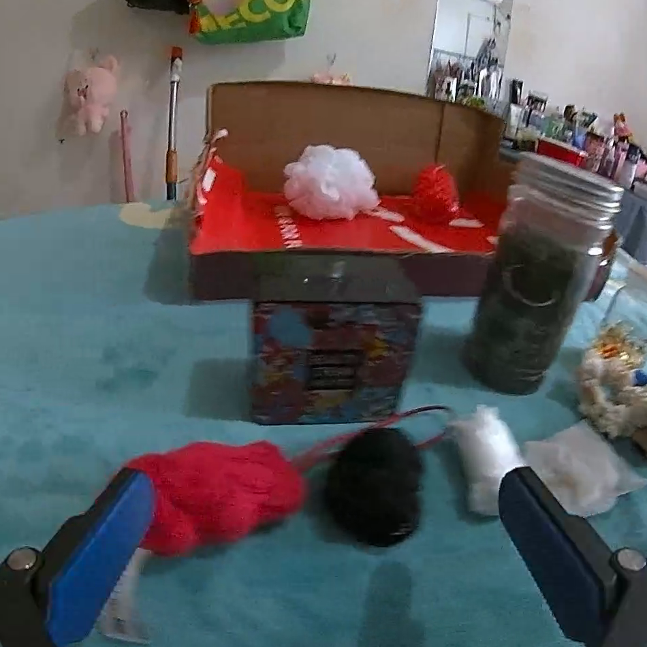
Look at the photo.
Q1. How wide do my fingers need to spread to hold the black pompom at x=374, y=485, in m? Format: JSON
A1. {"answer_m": 0.037}

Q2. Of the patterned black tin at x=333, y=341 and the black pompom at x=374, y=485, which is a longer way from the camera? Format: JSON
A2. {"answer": "patterned black tin"}

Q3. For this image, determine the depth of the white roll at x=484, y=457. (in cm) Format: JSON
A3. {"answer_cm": 16.3}

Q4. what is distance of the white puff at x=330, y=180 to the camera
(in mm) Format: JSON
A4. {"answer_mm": 374}

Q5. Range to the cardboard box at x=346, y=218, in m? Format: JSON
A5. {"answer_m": 0.413}

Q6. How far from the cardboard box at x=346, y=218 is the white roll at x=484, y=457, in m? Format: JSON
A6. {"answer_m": 0.311}

